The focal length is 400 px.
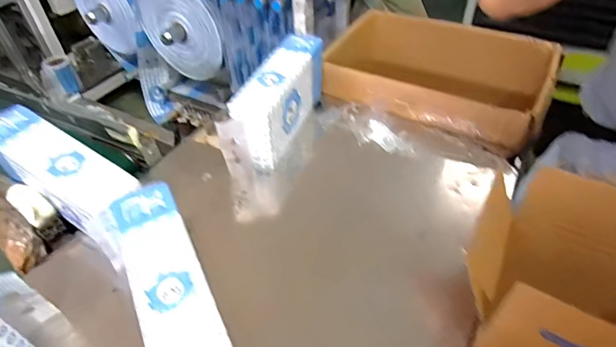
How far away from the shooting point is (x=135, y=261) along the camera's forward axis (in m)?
0.545

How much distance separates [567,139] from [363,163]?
0.388 meters

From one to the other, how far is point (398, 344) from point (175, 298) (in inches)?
19.13

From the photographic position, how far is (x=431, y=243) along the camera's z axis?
2.697 ft

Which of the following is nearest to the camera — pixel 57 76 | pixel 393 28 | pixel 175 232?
pixel 175 232

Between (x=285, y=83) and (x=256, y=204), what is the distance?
0.275 metres

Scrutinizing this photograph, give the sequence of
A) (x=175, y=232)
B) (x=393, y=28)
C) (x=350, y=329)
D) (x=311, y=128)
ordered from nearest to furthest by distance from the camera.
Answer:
(x=175, y=232) < (x=350, y=329) < (x=311, y=128) < (x=393, y=28)

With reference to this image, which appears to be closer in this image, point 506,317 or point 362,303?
point 506,317

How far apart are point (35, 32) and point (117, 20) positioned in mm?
592

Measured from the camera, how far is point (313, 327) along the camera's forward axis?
83.0cm

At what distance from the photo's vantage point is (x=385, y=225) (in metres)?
0.856

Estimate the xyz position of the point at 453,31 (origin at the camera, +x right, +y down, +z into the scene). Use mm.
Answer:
(413, -400, 1124)

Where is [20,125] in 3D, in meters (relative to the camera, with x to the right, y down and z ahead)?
(-0.515, -0.087, 0.713)

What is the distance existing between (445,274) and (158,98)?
1.807 metres

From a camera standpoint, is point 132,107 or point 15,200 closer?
point 15,200

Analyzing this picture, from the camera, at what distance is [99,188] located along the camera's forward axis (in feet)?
2.109

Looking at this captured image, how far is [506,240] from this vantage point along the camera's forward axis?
0.694 m

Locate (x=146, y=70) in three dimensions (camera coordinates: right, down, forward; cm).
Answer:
(-83.6, -53.4, 205.7)

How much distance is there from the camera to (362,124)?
95.3 centimetres

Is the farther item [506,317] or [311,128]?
[311,128]

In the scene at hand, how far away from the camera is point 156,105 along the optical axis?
2.131 metres

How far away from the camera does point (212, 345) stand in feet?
1.523

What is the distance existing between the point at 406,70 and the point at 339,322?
2.692 feet
